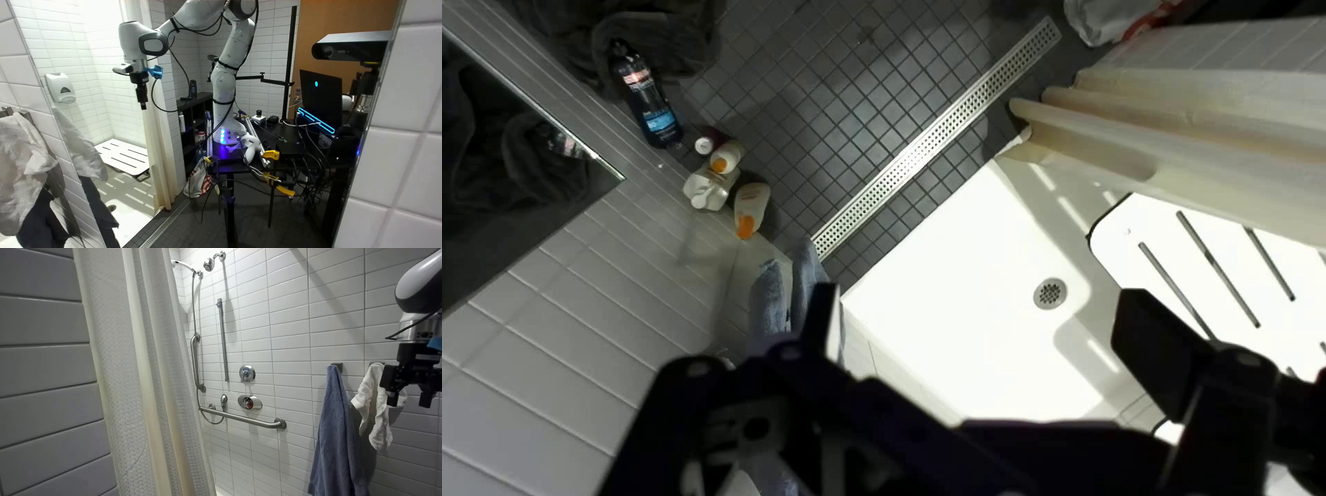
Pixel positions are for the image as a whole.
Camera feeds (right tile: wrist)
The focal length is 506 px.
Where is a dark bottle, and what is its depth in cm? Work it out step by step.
Position in the image: (647, 99)
Edges: (625, 102), (657, 82)
Size in pixels = sqrt((657 - 625)^2 + (102 - 82)^2) = 38 px
True size: about 7.5 cm
Distance from the camera = focal length * true size / size in pixels = 506 * 7.5 / 38 = 99.9 cm
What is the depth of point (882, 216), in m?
1.338
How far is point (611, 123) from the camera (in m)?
0.995
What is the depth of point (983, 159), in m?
1.322
